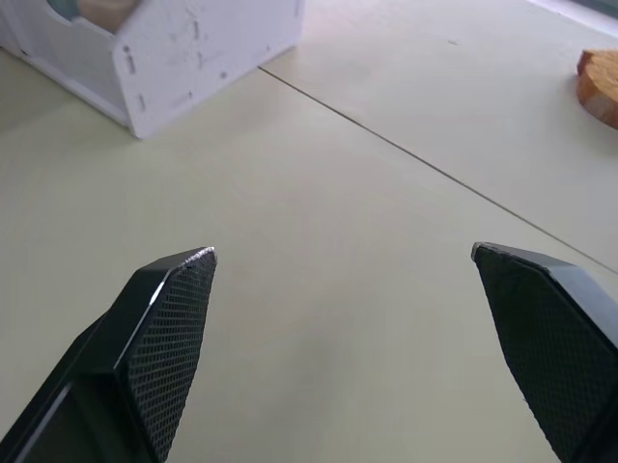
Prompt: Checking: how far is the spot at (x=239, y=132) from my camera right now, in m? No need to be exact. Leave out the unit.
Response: 0.27

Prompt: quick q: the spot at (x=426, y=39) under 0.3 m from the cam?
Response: no

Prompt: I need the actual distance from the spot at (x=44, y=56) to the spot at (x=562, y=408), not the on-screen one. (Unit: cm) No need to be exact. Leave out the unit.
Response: 34

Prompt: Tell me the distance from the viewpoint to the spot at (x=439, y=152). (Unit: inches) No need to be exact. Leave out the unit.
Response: 11

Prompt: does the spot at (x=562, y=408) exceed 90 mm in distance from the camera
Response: no

